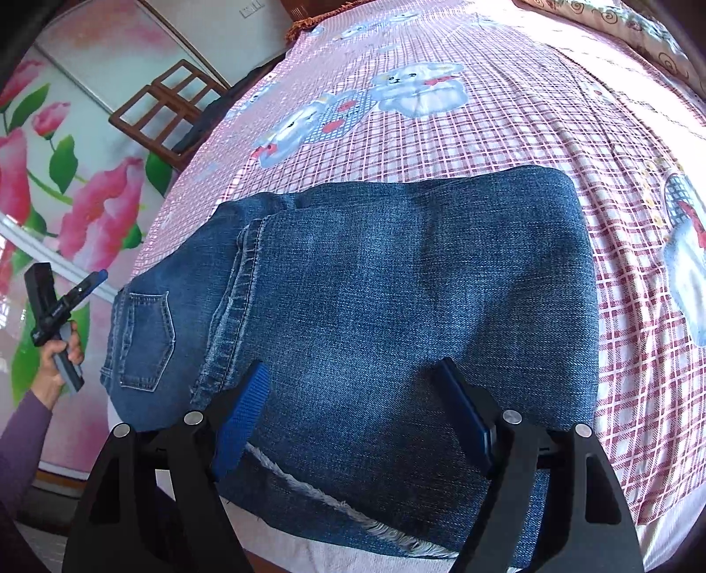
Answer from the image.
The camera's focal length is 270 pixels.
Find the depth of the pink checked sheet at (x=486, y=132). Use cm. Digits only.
16.0

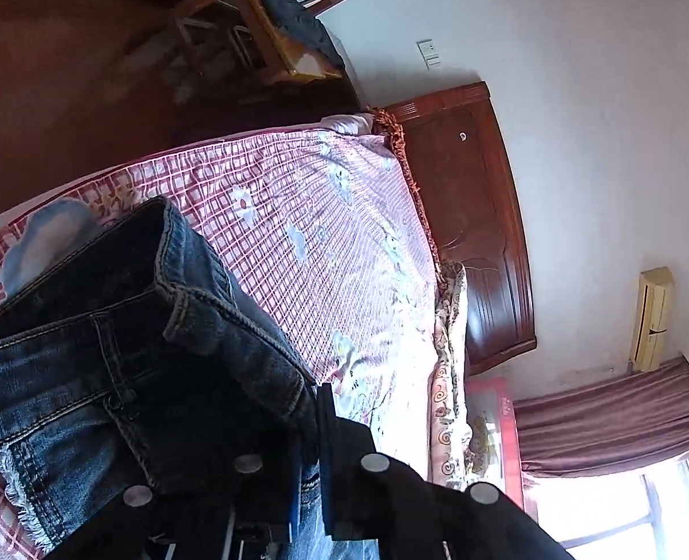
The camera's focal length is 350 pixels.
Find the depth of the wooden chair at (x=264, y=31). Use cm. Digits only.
68.2

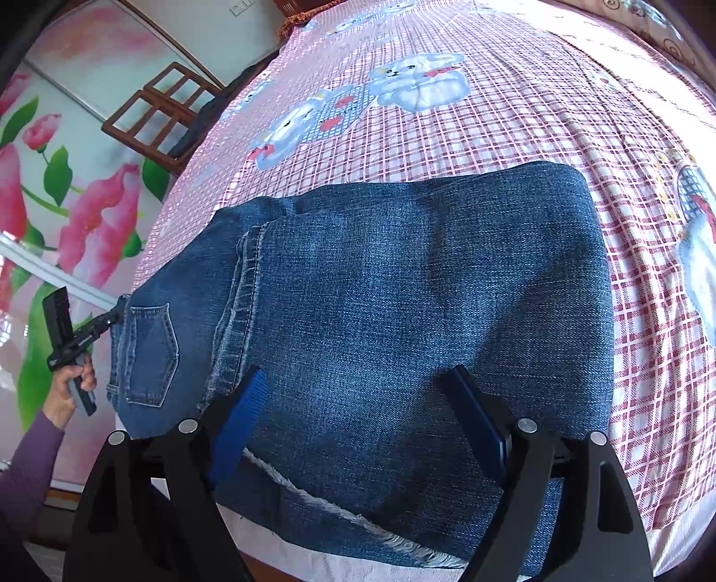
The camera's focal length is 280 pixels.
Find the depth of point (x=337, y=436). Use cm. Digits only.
11.9

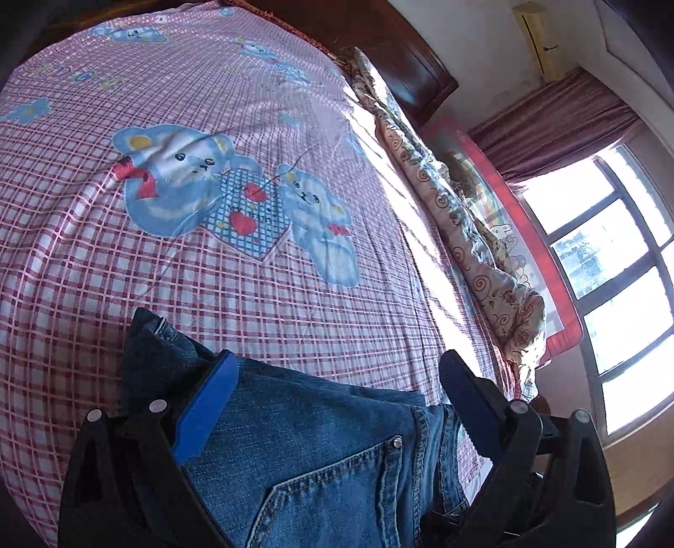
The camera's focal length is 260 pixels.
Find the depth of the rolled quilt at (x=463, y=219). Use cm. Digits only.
70.0

